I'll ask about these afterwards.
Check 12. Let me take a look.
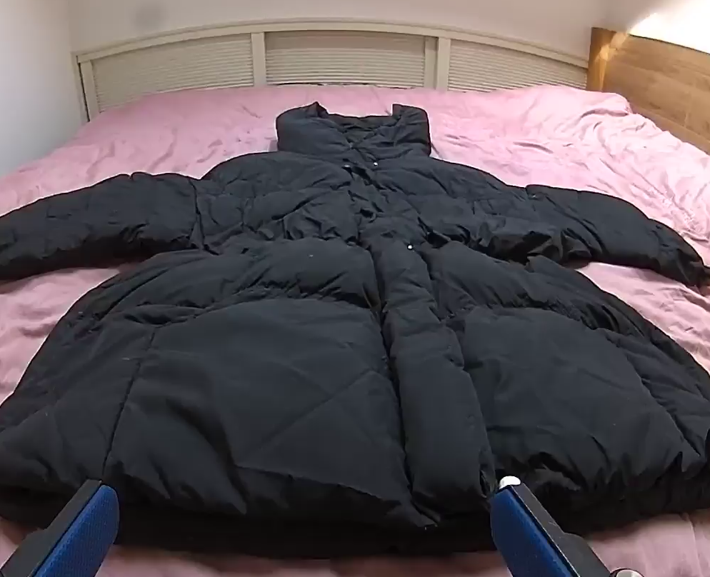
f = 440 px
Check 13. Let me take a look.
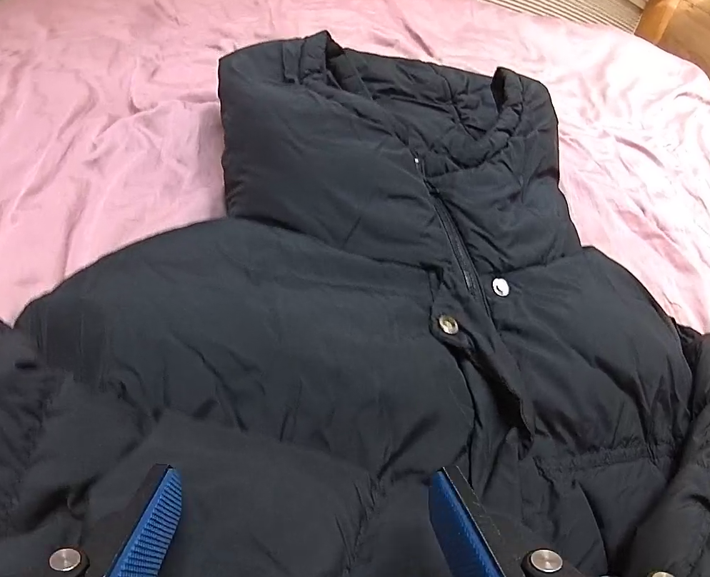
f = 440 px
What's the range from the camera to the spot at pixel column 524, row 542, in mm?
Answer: roughly 75 mm
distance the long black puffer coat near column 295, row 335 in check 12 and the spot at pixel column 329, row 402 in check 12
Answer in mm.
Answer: roughly 58 mm
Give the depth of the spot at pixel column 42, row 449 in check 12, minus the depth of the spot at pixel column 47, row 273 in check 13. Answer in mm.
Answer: -44 mm
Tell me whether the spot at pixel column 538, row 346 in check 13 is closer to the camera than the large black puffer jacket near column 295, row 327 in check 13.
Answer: no
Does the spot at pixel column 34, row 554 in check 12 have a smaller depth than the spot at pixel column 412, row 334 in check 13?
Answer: yes
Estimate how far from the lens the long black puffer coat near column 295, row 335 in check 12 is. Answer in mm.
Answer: roughly 270 mm
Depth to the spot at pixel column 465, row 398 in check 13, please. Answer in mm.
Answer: roughly 208 mm
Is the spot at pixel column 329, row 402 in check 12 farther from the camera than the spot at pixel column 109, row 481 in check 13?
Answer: yes
